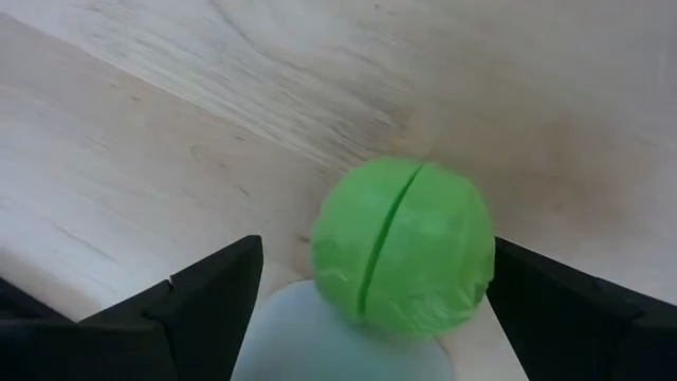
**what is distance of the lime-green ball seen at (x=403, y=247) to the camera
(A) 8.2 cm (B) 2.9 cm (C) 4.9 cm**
A

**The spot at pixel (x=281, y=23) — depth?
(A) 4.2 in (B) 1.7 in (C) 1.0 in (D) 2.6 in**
A

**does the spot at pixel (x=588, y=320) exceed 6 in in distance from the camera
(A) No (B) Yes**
A

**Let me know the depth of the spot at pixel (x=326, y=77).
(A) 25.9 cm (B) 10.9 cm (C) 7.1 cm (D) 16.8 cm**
B

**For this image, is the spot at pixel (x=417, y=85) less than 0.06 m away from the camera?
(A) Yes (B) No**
B

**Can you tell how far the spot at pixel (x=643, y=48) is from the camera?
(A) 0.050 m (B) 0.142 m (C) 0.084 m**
C

